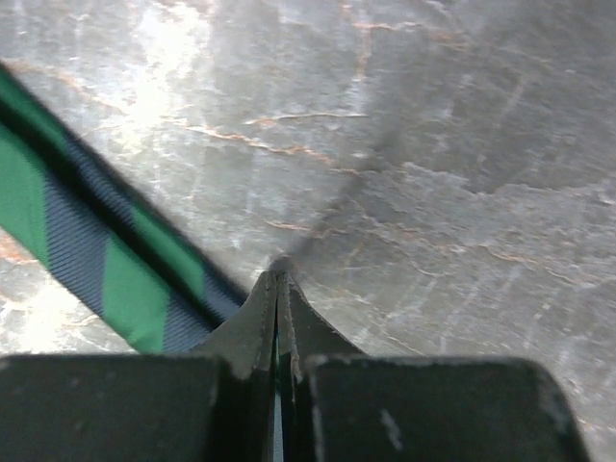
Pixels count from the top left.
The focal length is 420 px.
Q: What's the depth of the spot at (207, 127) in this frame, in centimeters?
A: About 13.0 centimeters from the camera.
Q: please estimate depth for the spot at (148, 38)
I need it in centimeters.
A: It's roughly 11.9 centimeters from the lens.
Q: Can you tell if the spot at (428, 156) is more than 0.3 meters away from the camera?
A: no
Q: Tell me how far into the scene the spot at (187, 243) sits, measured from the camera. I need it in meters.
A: I'd say 0.148 meters.
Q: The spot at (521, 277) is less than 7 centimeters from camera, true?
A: no
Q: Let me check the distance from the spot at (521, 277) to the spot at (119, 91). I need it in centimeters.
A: Estimated: 14.7 centimeters.
